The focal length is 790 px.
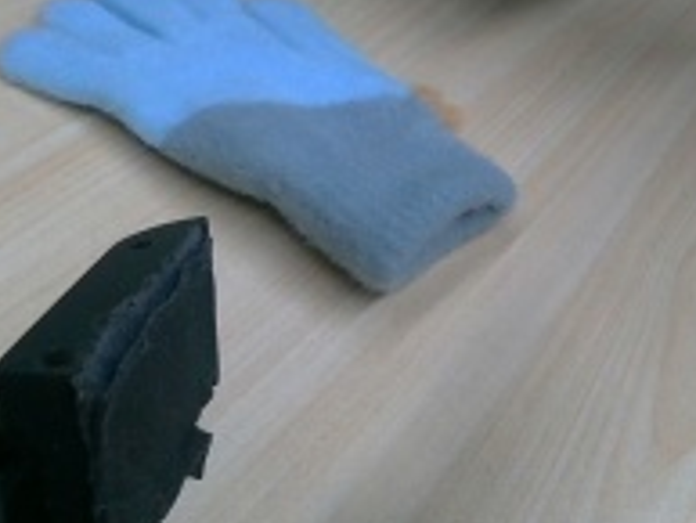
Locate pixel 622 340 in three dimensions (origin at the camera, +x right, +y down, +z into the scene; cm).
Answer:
(6.7, 1.9, 18.9)

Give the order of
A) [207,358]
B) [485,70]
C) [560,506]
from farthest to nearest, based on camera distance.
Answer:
[485,70], [560,506], [207,358]

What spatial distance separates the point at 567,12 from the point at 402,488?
0.205m

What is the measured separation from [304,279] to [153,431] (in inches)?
4.00

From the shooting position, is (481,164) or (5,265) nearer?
(5,265)

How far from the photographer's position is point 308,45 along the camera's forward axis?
22.5cm

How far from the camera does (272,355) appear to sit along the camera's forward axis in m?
0.168

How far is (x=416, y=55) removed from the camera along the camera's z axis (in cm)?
24.8

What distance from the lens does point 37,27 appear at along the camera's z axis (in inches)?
8.46

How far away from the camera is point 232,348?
6.59 inches

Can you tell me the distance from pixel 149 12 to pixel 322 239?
9.5 centimetres

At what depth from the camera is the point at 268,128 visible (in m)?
0.187

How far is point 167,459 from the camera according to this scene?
8.7 centimetres

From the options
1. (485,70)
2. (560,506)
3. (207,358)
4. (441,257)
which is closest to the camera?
(207,358)

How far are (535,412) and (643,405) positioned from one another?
0.028m

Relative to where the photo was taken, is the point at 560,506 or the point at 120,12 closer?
the point at 560,506

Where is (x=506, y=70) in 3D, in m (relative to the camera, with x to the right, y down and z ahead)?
(0.053, -0.063, 0.254)

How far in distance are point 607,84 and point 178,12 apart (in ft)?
0.469

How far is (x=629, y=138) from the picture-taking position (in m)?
0.243

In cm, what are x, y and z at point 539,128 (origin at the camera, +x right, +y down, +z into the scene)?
(5.9, -4.1, 23.7)

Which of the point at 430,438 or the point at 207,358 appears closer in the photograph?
the point at 207,358

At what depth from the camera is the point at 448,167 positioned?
0.190 meters

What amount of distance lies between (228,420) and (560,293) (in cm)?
8.8
